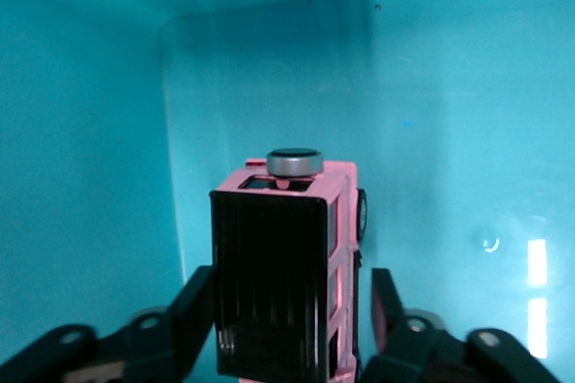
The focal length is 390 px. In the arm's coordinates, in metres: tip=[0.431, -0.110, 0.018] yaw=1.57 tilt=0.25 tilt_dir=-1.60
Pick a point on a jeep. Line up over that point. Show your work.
Jeep: at (290, 283)
Going straight down, the gripper lands at: (295, 285)
Gap right in the picture ≈ 0.008 m
Gap up in the picture ≈ 0.016 m
Picture right, in the arm's axes = (cos(yaw), sin(yaw)) = (cos(1.57), sin(1.57)) = (0.001, 1.000)
Picture up, in the arm's axes = (-sin(yaw), cos(yaw)) = (-1.000, 0.001)
Move = gap right × picture right + gap up × picture up = 0.008 × (0.001, 1.000) + 0.016 × (-1.000, 0.001) = (-0.016, 0.008) m
Target = tip + move = (0.431, -0.110) + (-0.016, 0.008) = (0.415, -0.102) m
Distance to move = √((-0.016)² + 0.008²) = 0.018 m
Lined up before the move (within 0.02 m)? 0.018 < 0.02, so yes
